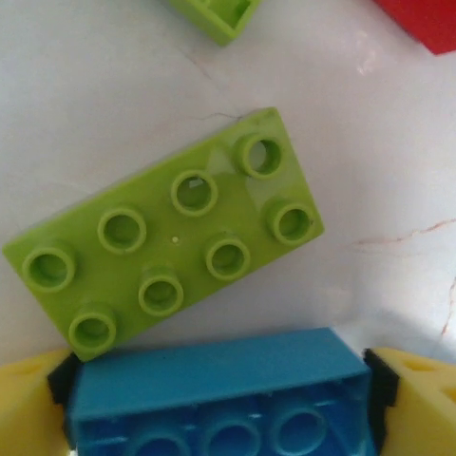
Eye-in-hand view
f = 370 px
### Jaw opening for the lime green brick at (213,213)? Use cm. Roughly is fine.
3 cm

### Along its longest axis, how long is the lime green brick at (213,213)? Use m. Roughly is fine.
0.06 m

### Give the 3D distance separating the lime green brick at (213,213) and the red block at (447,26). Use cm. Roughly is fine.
6 cm

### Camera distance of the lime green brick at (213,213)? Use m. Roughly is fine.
0.08 m

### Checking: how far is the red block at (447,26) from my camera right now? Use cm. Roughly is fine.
8 cm

